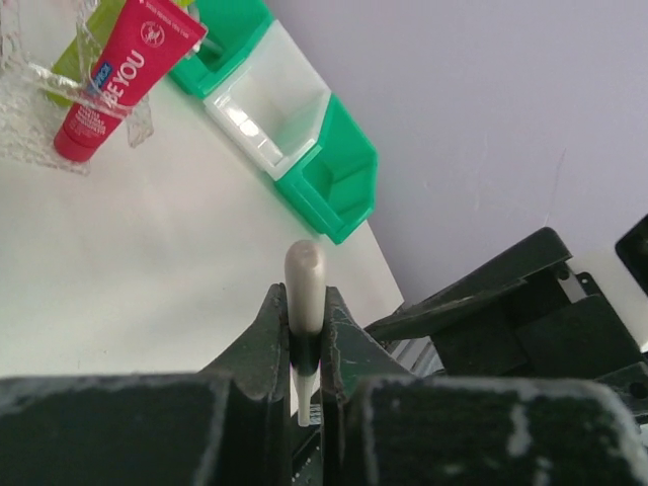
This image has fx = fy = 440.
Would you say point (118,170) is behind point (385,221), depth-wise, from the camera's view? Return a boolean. False
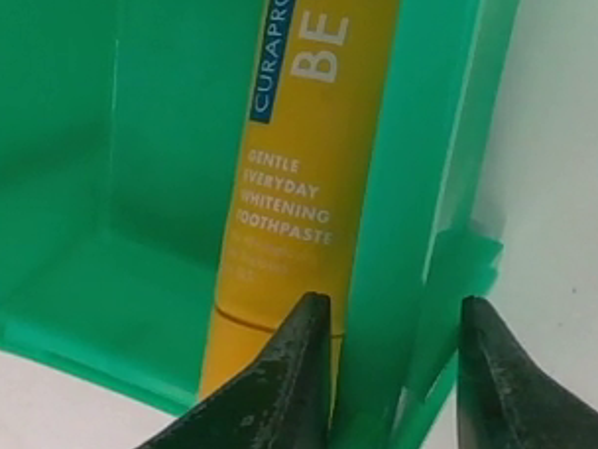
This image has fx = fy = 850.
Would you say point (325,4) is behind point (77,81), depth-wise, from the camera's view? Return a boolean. False
